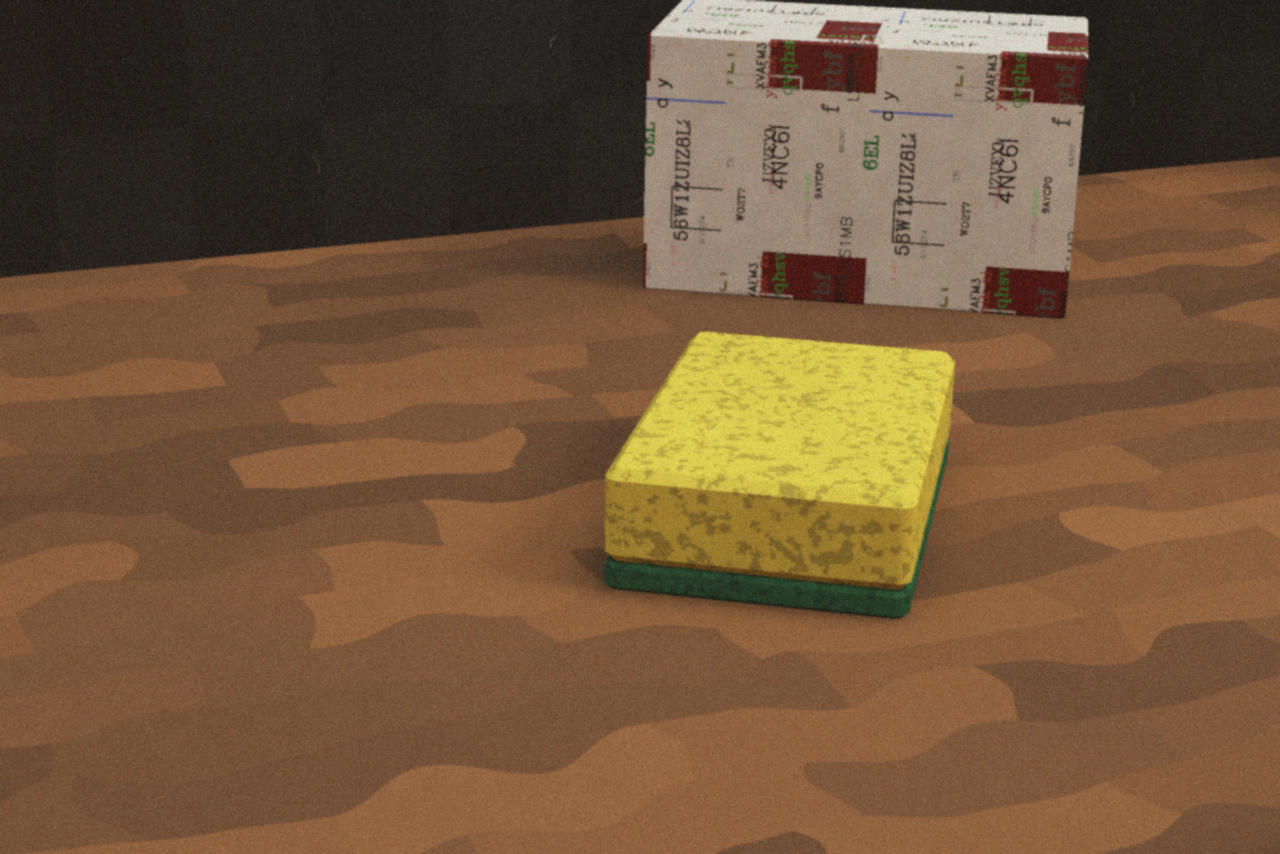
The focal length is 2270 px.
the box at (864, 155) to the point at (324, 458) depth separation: 10.7cm
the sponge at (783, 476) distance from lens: 45.5cm
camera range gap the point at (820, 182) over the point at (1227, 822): 26.3cm
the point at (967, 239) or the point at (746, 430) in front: The point at (746, 430)
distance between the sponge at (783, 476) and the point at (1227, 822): 11.6cm
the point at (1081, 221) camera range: 74.8cm
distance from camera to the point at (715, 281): 66.0cm
